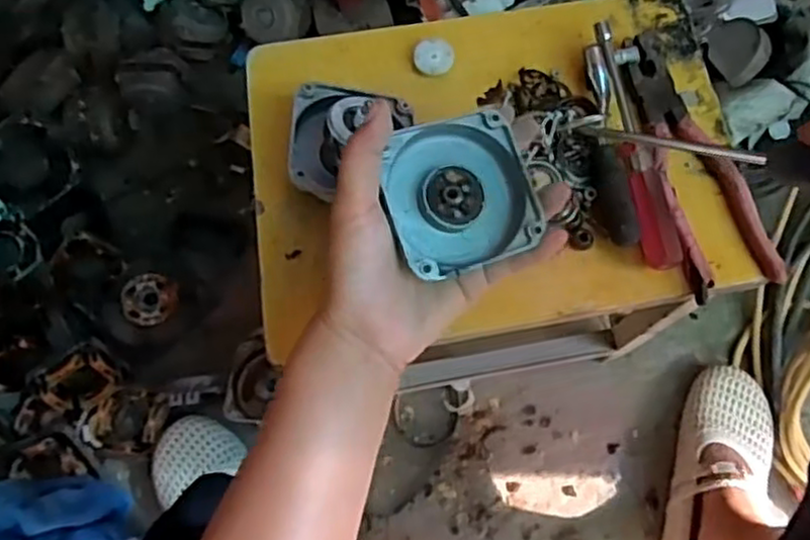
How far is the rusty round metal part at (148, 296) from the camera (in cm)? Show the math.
Edge pixels: (119, 299), (178, 299)
True span parallel to the image plane ≈ 7.2 cm
Span in the image = 178 − 119 = 59 px
Focal length ≈ 710 px
Depth = focal length × true span ÷ span in the image = 710 × 7.2 ÷ 59 = 86.6 cm
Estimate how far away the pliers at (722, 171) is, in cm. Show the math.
Edge pixels: (634, 39), (783, 280)
True span parallel to the image plane ≈ 19.3 cm
Span in the image = √((783 − 634)² + (280 − 39)²) = 283 px
Depth = focal length × true span ÷ span in the image = 710 × 19.3 ÷ 283 = 48.4 cm
